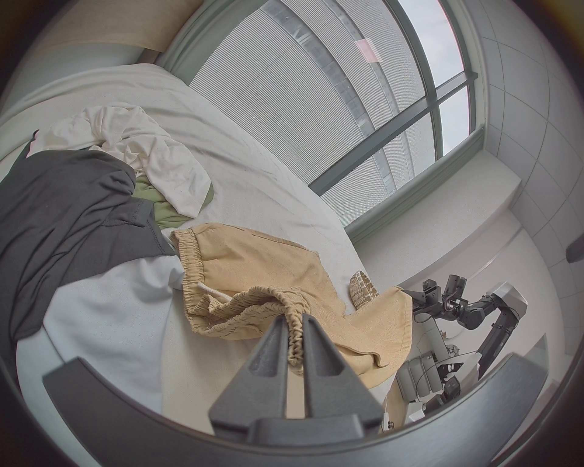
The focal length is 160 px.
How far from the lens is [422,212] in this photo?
66.24 inches

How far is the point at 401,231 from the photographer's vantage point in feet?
5.902

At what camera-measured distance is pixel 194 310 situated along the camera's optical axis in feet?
0.454

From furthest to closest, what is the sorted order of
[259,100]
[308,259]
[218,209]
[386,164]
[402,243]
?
[402,243]
[386,164]
[259,100]
[308,259]
[218,209]

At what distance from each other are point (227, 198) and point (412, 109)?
1827 mm

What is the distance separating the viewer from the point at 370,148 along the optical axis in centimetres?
123.0

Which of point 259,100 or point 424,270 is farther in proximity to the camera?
point 424,270

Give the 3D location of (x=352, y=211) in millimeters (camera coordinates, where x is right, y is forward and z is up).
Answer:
(727, 1803, 266)

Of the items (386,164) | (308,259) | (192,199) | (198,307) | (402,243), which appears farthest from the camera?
(402,243)

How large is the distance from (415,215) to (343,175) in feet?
4.056

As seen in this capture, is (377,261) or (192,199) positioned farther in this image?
(377,261)

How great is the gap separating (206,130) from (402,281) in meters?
2.227

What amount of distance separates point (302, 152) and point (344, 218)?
96.9cm

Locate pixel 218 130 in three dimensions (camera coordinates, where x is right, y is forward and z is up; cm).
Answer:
(-29.6, 53.3, 41.6)

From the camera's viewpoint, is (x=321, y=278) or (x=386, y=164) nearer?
(x=321, y=278)

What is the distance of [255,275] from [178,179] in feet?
0.713

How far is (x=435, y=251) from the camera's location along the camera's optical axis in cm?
146.6

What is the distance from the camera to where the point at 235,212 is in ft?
1.185

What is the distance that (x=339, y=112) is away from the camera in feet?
3.436

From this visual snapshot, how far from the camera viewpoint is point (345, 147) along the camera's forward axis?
4.311 feet

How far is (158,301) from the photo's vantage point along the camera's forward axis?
5.49 inches

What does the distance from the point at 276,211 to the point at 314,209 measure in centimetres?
47.8

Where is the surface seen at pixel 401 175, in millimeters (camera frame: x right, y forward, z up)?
(1280, 1551, 683)
